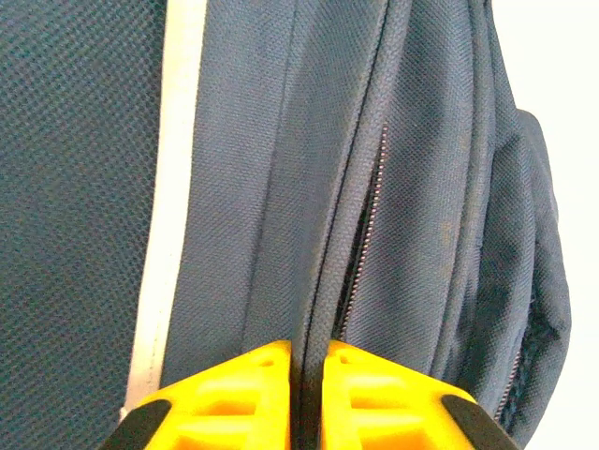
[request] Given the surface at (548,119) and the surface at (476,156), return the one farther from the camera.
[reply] The surface at (548,119).
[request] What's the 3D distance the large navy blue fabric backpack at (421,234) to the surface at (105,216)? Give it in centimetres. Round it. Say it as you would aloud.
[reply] Eight centimetres.
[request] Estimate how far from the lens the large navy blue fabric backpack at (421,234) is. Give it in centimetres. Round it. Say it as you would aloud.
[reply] Eleven centimetres.
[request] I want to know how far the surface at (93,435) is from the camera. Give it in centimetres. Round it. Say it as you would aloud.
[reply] Nine centimetres.
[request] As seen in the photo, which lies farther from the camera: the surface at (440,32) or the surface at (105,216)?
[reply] The surface at (440,32).
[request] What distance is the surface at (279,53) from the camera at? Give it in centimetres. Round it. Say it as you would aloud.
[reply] Ten centimetres.
